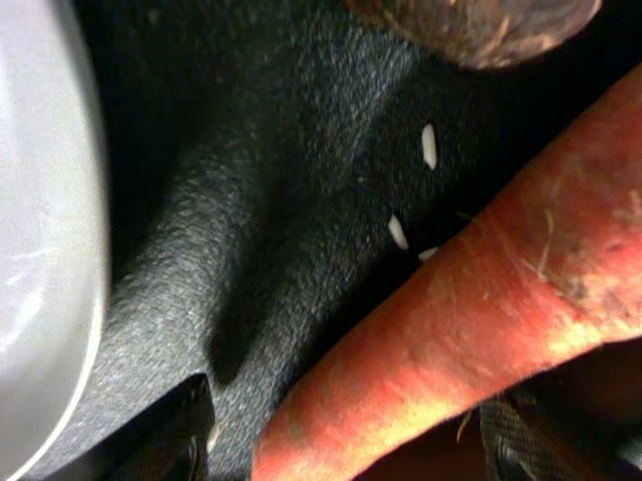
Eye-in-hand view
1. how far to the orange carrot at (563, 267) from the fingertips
about 5.8 cm
